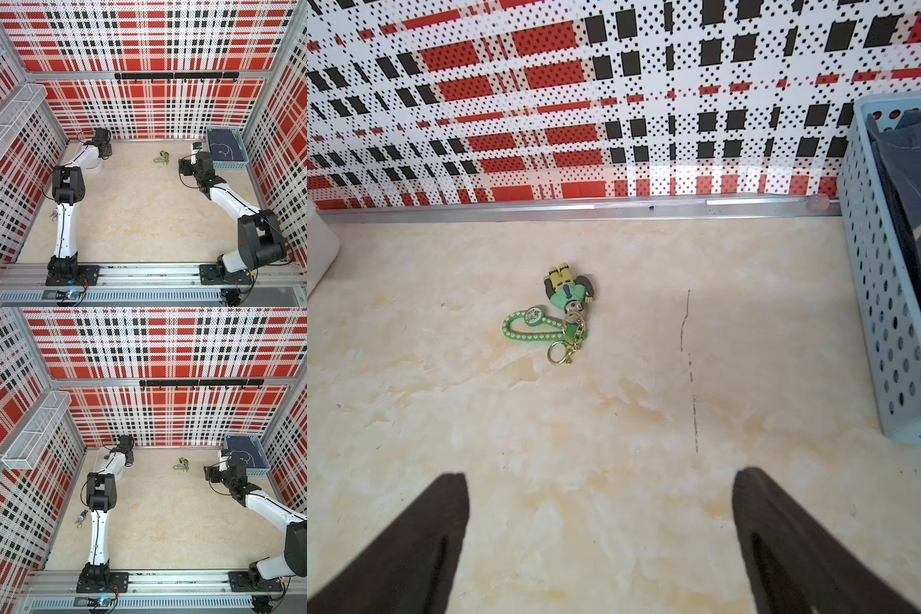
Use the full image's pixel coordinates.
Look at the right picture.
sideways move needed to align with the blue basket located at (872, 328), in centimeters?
22.0 cm to the right, roughly.

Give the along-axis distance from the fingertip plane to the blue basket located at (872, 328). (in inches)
Around 7.0 in forward.

